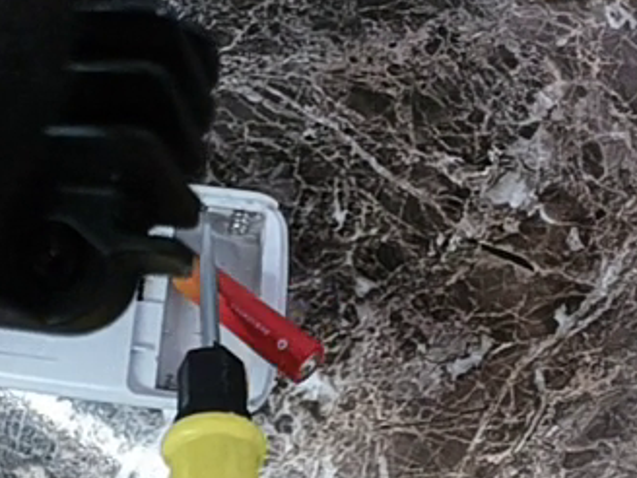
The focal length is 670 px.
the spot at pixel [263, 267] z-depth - 15 centimeters
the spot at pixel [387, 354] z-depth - 19 centimeters
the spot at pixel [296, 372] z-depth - 14 centimeters
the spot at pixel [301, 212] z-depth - 19 centimeters
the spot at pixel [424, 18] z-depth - 19 centimeters
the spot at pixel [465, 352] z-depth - 19 centimeters
